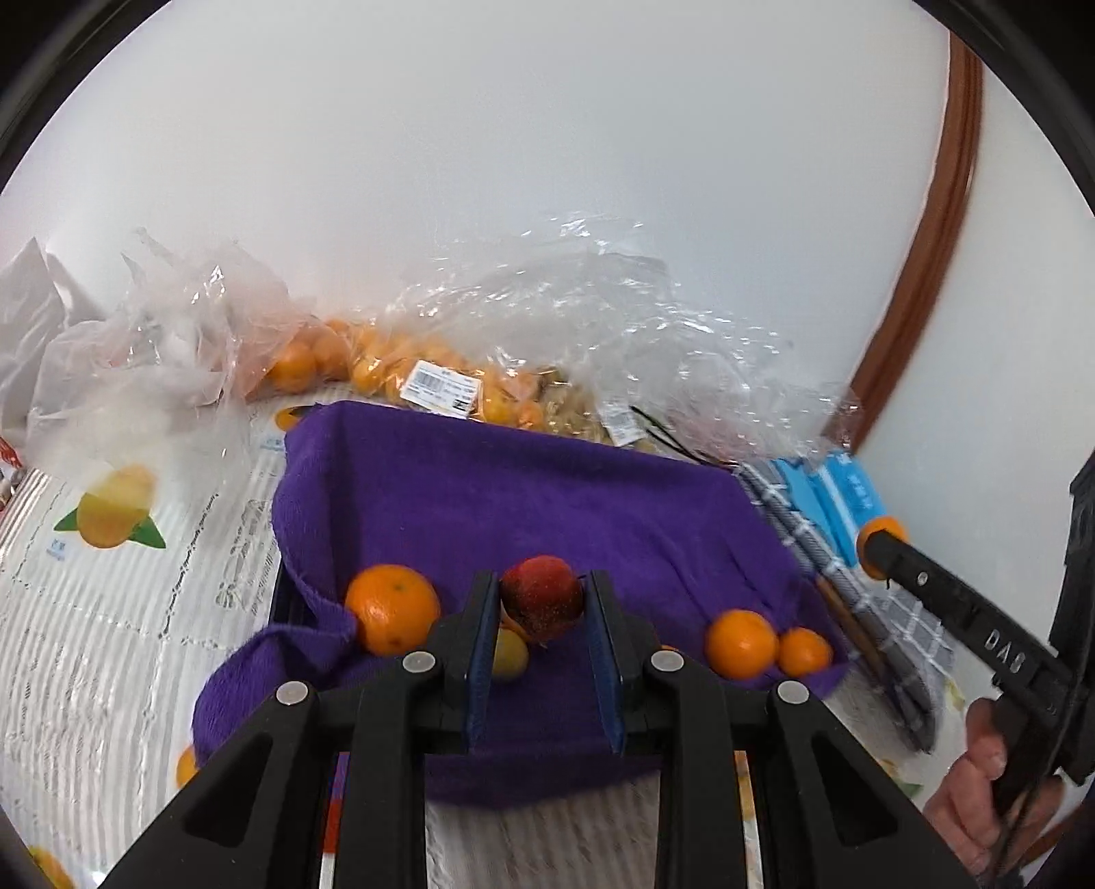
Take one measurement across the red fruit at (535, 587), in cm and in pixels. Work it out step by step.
Real span: about 2.3 cm
Endpoints: (517, 563), (567, 629)
Span in pixels = sqrt((567 - 517)^2 + (629 - 563)^2) = 83 px
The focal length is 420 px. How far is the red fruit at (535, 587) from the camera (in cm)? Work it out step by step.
Distance from the camera = focal length * real span / span in pixels = 420 * 2.3 / 83 = 11.6 cm
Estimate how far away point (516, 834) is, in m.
0.121
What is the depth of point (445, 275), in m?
0.346
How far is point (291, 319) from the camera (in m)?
0.260
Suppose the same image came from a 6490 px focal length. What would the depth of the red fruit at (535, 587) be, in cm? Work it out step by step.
Distance from the camera = focal length * real span / span in pixels = 6490 * 2.3 / 83 = 179.8 cm
